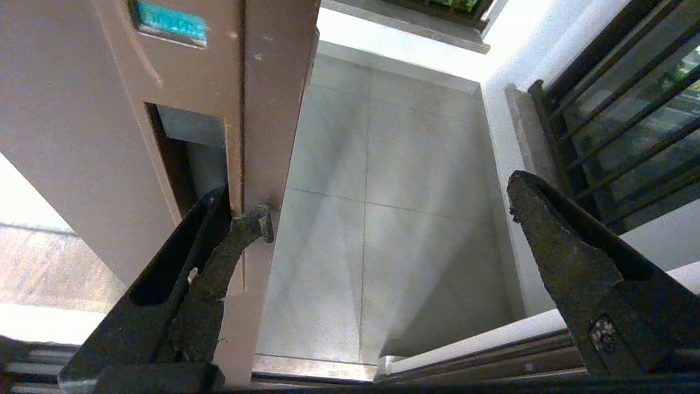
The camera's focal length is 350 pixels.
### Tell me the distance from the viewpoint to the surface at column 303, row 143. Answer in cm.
135.7 centimeters

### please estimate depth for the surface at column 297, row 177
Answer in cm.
129.0 centimeters

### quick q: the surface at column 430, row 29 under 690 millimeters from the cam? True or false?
False

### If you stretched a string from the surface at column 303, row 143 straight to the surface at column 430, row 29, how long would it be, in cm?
74.3 centimeters

